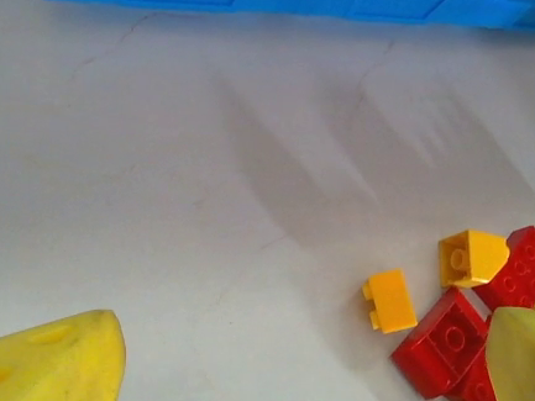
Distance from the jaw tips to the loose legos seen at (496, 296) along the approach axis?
~167 mm
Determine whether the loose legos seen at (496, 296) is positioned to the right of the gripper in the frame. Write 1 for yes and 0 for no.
1
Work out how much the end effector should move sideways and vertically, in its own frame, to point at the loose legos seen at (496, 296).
122 mm right, then 141 mm down
